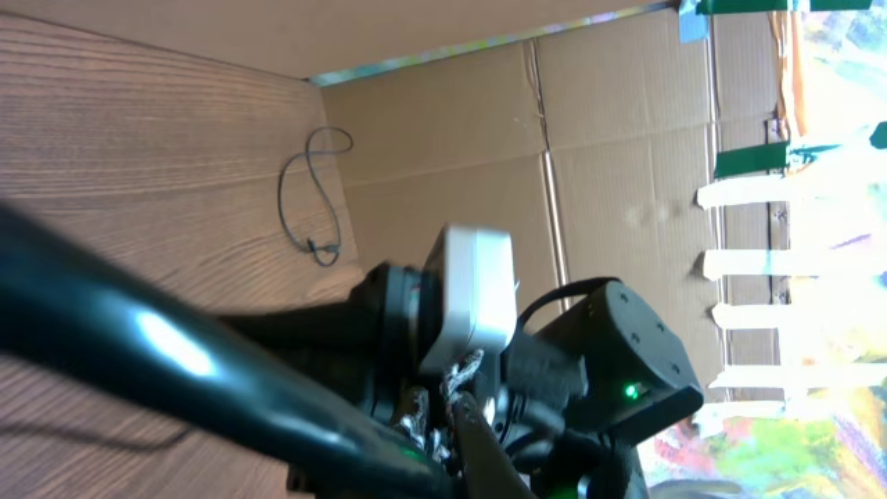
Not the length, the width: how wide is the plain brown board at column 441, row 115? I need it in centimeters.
20.5
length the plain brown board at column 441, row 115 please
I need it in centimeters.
39.3
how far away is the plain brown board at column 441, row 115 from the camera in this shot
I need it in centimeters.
91.0
